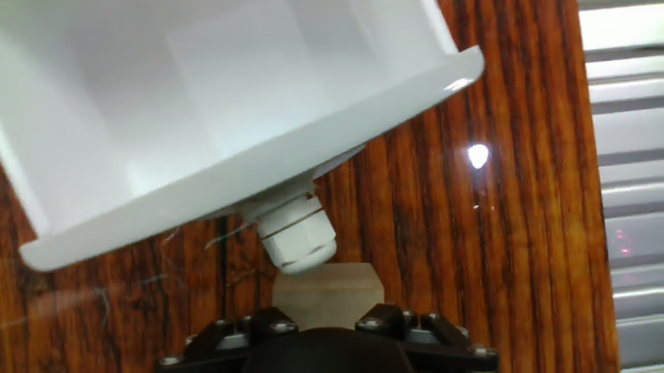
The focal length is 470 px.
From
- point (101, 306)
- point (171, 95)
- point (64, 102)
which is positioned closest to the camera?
point (64, 102)

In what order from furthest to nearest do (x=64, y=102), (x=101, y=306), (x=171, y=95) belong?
(x=101, y=306) → (x=171, y=95) → (x=64, y=102)

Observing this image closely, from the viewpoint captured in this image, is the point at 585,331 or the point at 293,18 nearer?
the point at 293,18

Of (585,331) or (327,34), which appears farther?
(585,331)

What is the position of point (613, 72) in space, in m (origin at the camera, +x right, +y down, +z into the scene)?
(0.208, -0.083, 0.352)

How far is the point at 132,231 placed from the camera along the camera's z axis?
0.489 feet

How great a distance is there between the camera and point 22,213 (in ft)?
1.080

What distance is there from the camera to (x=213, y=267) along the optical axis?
1.102ft

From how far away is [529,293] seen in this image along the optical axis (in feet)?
1.141

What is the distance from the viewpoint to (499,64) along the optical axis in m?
0.347

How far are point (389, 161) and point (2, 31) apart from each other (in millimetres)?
239

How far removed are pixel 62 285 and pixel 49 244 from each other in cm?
21.5

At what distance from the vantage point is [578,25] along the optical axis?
0.351 metres

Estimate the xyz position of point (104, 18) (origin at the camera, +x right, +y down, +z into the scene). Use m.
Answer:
(-0.110, -0.078, 0.224)

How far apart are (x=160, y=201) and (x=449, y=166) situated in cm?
24.2

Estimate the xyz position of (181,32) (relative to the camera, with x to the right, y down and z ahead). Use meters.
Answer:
(-0.076, -0.074, 0.233)

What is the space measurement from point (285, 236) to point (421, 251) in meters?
0.193

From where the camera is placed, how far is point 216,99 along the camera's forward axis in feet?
0.776

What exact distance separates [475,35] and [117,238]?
0.290 metres

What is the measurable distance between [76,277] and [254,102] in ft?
0.658

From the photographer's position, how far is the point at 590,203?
351mm

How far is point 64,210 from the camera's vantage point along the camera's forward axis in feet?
0.543

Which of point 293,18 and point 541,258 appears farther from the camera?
point 541,258
